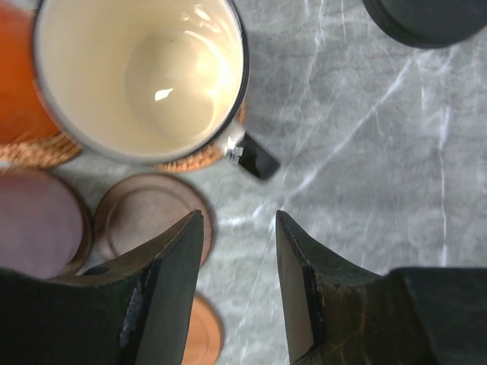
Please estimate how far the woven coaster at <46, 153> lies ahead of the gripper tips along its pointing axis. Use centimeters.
6.9 centimeters
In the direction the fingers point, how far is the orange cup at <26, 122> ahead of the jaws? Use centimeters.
4.6 centimeters
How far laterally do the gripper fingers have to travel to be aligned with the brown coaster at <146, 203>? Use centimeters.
left by 7.1 centimeters
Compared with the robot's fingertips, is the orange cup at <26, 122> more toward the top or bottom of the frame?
top
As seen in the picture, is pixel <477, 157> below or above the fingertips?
above
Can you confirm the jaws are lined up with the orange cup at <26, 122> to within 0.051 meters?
no
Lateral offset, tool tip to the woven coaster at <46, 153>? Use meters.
left by 0.141 meters
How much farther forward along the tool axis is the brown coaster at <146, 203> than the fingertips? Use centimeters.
4.7 centimeters
